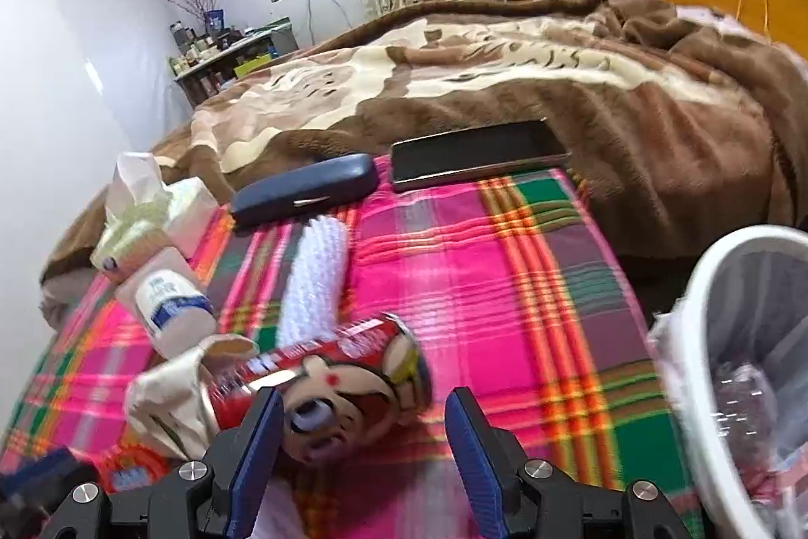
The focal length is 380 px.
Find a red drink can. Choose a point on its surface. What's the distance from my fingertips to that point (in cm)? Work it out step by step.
Where the fingertips would meet: pixel (362, 408), depth: about 12.9 cm
Red drink can: pixel (346, 384), depth: about 13.4 cm
Forward = object depth - fingertip depth = 13.4 - 12.9 = 0.5 cm
Right of the fingertips: about -0.6 cm
Down from the fingertips: about -0.7 cm
Distance = sqrt(forward^2 + right^2 + down^2) = sqrt(0.5^2 + (-0.6)^2 + (-0.7)^2) = 1.0 cm
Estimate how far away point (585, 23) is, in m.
0.790
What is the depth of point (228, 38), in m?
1.848
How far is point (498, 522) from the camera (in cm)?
6.6
